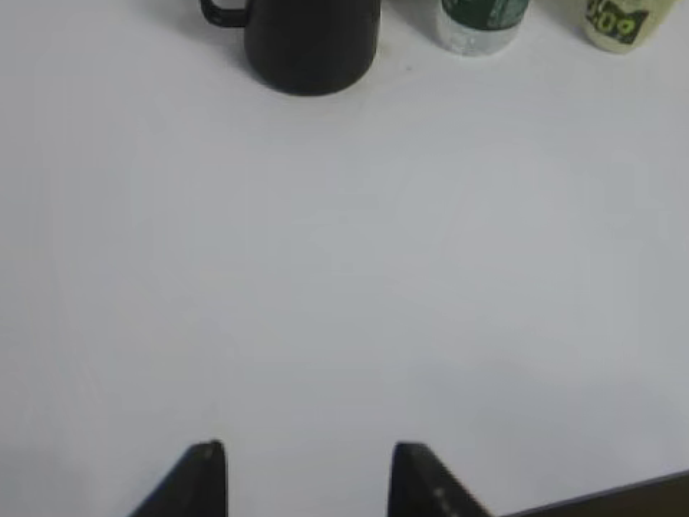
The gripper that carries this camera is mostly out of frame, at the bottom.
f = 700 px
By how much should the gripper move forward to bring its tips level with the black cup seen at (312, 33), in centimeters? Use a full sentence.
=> Only counting the approach direction, the black cup seen at (312, 33) is forward of the fingertip plane by 36 centimeters.
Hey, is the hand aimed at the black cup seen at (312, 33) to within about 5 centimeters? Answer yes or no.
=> no
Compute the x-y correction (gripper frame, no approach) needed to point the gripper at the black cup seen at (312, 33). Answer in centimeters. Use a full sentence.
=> To center the black cup seen at (312, 33) on the tool axis, the gripper moves 1 centimeter to the right and 7 centimeters up.
